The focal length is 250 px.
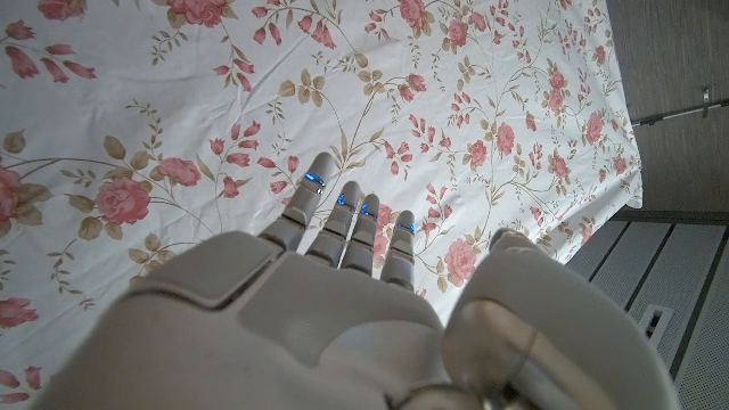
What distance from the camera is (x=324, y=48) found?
38.9 centimetres

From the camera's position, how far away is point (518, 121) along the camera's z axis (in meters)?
0.590

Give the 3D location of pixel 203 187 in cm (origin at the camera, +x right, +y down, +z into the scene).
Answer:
(-21.6, -3.2, 33.1)

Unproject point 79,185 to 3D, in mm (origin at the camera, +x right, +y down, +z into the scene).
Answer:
(-321, -30, 280)

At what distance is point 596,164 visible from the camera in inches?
29.05

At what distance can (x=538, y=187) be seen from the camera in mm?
622

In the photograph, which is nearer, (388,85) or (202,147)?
(202,147)

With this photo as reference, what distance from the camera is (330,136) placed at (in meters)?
0.400

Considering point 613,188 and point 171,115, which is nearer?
point 171,115

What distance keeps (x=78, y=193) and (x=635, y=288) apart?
204.8cm

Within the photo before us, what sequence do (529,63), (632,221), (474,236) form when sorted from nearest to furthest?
(474,236) → (529,63) → (632,221)

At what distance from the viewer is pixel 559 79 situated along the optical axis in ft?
2.156

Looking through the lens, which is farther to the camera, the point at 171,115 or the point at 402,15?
the point at 402,15

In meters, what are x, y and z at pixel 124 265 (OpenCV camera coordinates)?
(-0.290, 0.057, 0.301)

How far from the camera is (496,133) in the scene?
1.830 feet

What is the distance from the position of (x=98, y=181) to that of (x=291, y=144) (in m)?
0.219

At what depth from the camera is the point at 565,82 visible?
26.31 inches

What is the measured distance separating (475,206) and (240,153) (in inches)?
17.69

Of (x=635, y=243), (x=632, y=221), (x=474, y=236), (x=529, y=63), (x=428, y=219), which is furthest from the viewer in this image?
(x=632, y=221)

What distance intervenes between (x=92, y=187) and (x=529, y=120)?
78.4 centimetres

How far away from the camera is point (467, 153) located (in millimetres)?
525

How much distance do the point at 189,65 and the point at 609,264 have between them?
2.108 meters

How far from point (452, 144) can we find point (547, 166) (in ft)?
1.021
